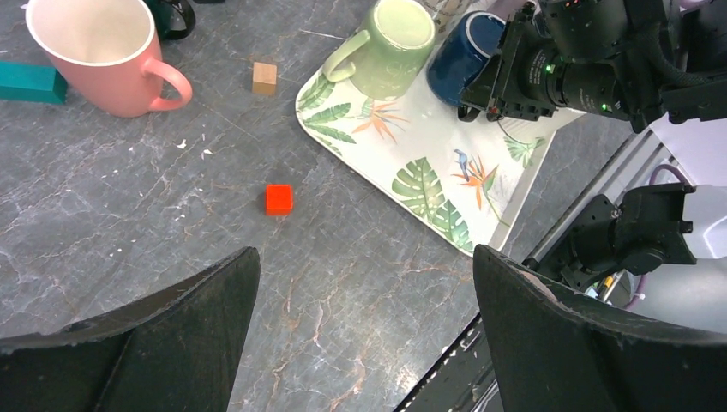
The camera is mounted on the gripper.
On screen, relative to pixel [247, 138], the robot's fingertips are lower.
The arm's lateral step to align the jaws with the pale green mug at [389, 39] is 0.025 m right.
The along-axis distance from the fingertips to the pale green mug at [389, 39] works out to 0.301 m.
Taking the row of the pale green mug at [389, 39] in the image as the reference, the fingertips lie below it.
